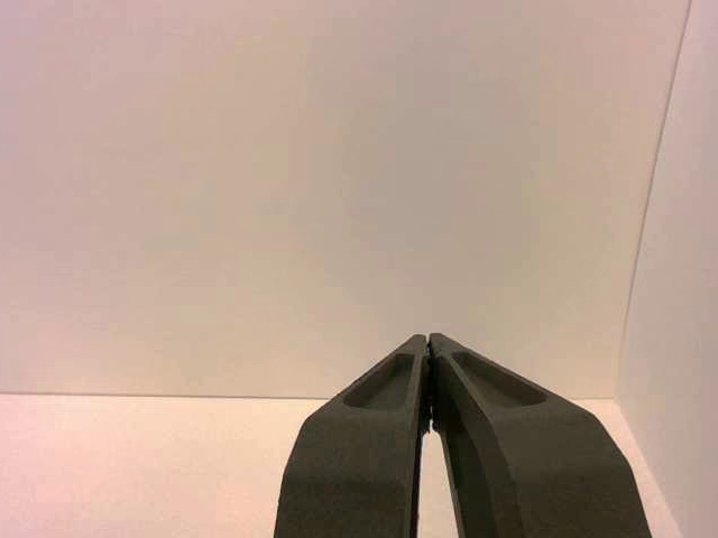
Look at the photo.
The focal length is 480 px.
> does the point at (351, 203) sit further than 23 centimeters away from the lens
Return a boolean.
True
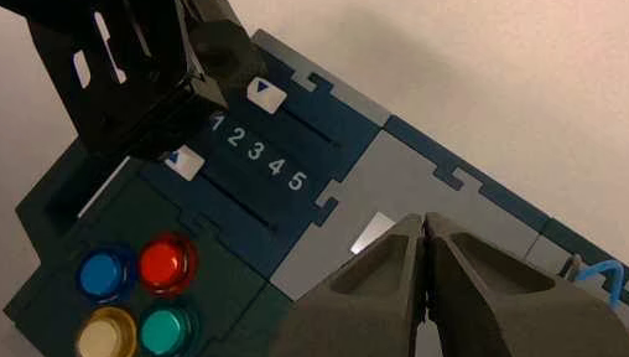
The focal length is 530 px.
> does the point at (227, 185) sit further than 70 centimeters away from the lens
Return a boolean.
False
